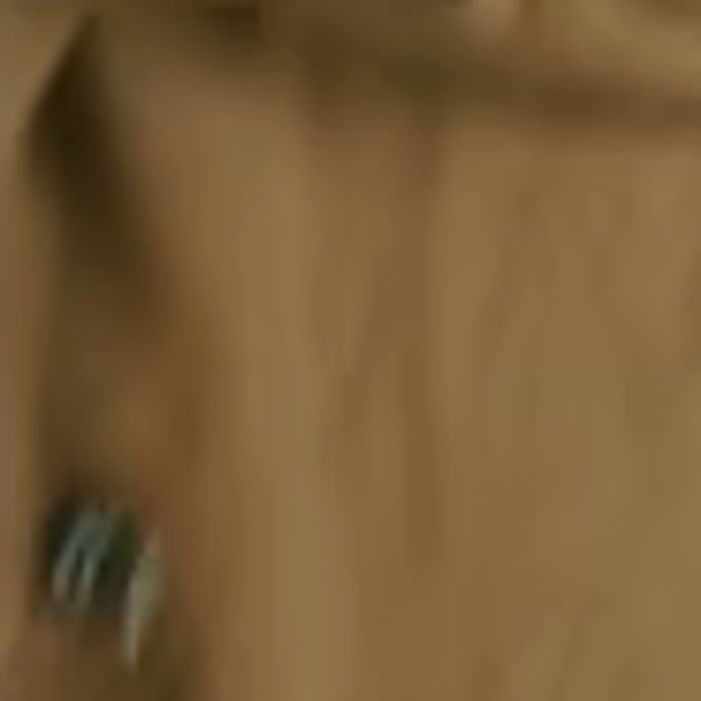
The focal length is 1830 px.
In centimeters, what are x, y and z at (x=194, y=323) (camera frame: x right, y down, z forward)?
(-2.9, -0.5, 34.2)

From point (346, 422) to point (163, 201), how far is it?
5.8cm

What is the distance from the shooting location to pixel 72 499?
0.33m

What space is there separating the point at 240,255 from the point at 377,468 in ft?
0.17

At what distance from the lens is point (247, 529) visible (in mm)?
352

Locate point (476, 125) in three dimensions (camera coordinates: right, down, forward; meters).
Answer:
(0.025, -0.044, 0.370)

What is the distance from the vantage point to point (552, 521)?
39.0 cm

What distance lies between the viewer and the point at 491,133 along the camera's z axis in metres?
0.37

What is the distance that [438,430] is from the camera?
0.37 metres

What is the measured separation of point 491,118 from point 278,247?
0.179 feet

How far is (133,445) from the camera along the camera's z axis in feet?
1.11

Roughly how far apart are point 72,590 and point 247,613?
3.7 centimetres

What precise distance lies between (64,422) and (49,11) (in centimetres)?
7.2

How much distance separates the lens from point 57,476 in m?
0.33

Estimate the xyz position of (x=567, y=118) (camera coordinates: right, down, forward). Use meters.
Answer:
(0.044, -0.047, 0.381)

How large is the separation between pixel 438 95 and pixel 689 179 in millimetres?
67

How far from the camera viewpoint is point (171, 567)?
0.34 m

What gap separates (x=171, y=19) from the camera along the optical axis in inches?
13.14
